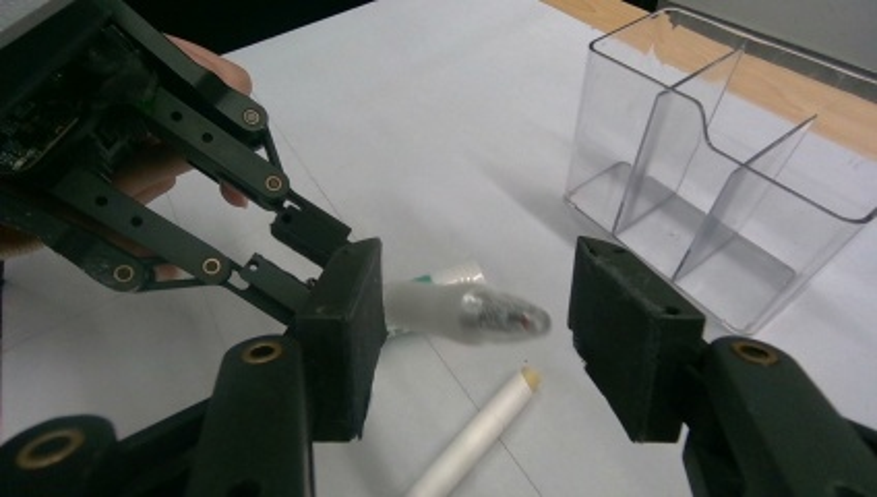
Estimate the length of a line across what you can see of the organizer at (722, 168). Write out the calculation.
Actual size ≈ 12.5 cm
Edges: (578, 122), (861, 226)
Size in the image = √((861 − 578)² + (226 − 122)²) = 302 px
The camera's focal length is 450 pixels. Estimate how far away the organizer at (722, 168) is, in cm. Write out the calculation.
Distance from the camera = focal length × actual size / size in the image = 450 × 12.5 / 302 = 18.6 cm
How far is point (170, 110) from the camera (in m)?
0.13
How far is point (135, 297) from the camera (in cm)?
26.4
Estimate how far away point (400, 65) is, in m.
0.40
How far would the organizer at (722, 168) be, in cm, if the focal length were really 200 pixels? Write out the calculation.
Distance from the camera = focal length × actual size / size in the image = 200 × 12.5 / 302 = 8.3 cm
